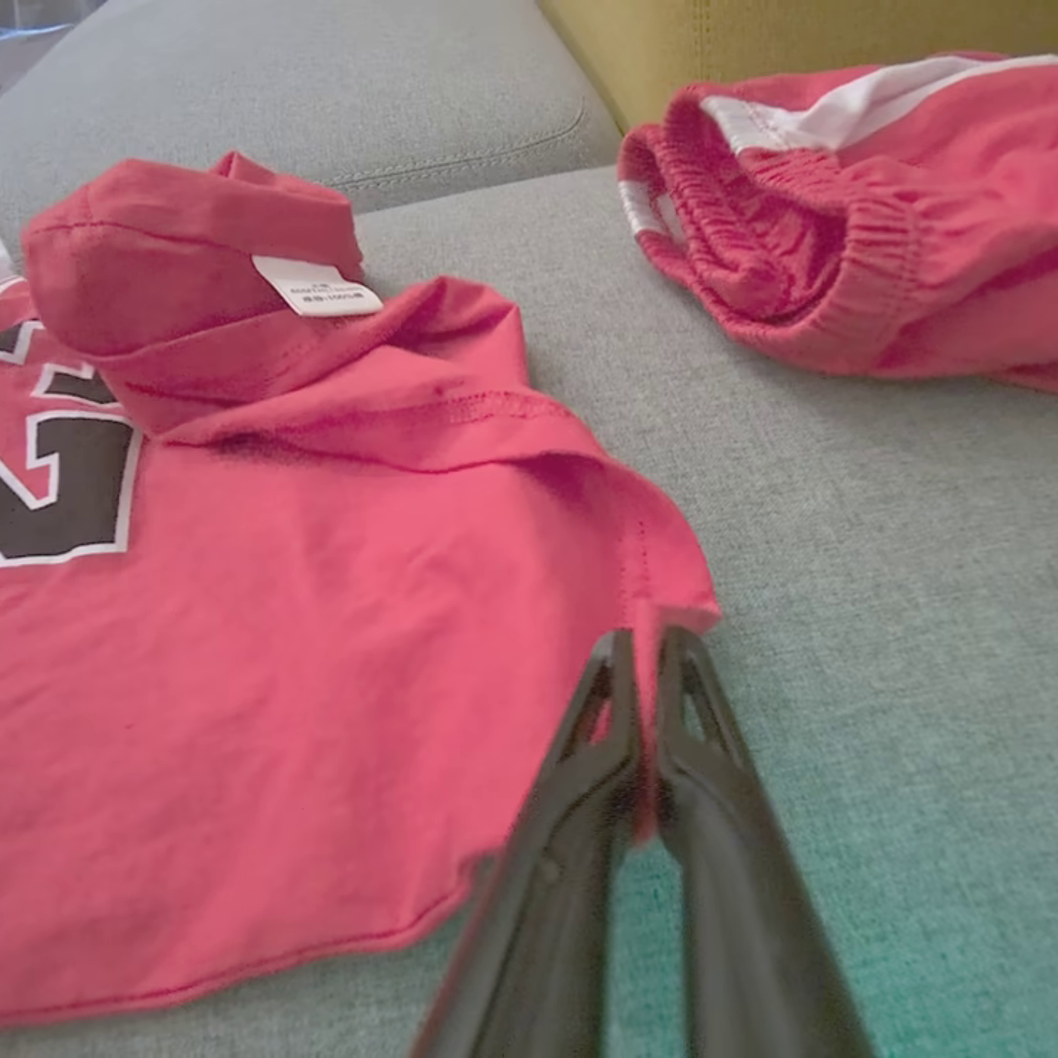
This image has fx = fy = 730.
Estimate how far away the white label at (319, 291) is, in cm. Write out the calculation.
Actual size ≈ 2.8 cm
Endpoints: (270, 284), (380, 301)
Size in the image = √((380 − 270)² + (301 − 284)²) = 111 px
Depth = focal length × actual size ÷ size in the image = 730 × 2.8 ÷ 111 = 18.4 cm
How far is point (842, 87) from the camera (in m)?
0.211
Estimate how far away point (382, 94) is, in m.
0.484
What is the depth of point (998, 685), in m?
0.139
